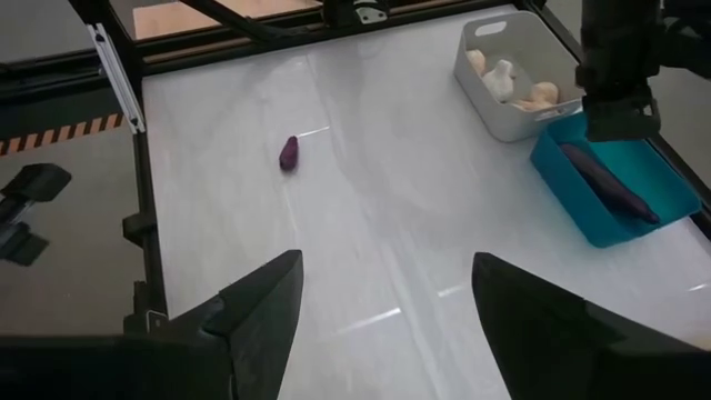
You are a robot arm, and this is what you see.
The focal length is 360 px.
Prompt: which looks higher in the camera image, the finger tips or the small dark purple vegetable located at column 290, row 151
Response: the small dark purple vegetable located at column 290, row 151

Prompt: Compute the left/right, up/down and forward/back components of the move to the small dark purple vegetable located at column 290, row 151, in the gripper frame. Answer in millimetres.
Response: left: 105 mm, then down: 57 mm, then forward: 412 mm

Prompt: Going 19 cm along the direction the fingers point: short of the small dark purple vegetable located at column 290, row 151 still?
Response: yes

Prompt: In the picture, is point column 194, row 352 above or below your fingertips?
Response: below

